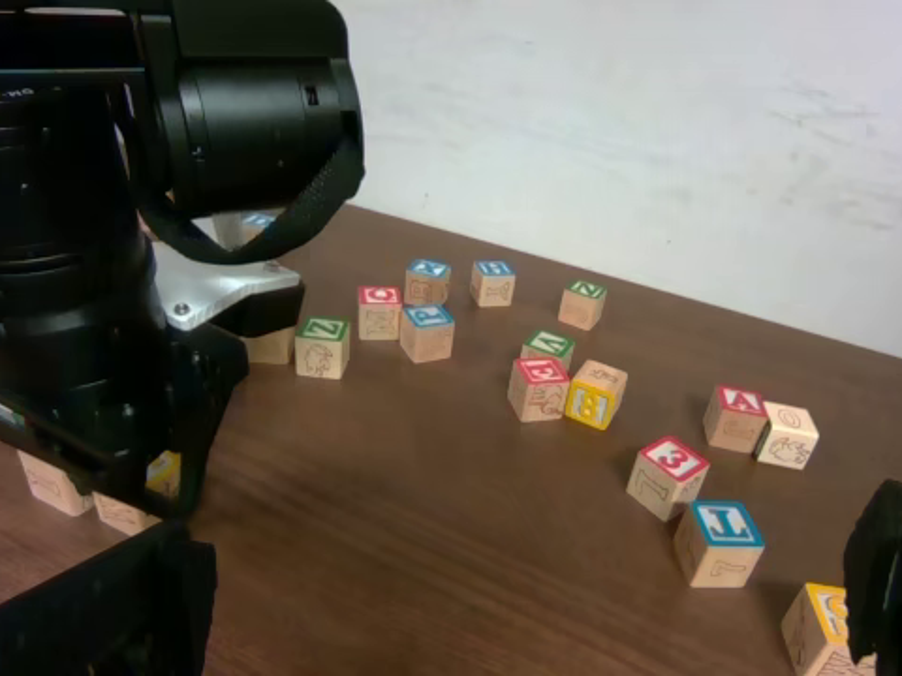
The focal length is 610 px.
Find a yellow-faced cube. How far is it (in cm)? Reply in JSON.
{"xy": [600, 384], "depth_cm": 40.1}
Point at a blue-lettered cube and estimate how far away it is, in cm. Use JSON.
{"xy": [427, 325], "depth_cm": 43.5}
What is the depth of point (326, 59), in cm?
17.7
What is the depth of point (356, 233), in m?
0.64
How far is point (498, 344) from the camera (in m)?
0.48
